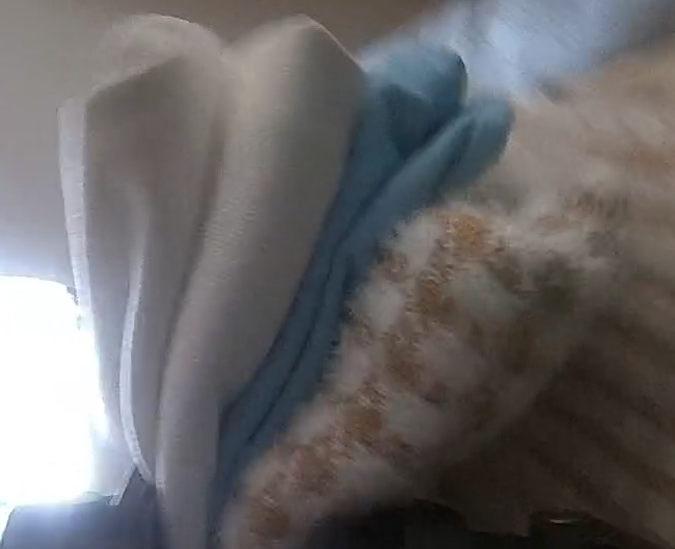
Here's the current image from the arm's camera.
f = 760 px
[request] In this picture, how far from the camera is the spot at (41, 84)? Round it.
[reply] 1.47 m
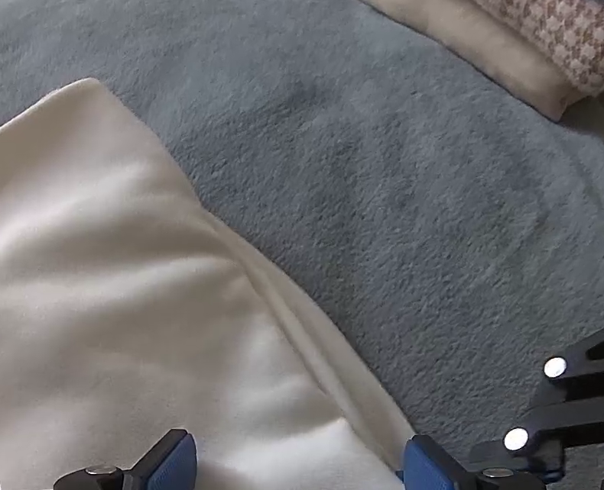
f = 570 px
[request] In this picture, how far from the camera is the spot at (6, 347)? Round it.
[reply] 0.15 m
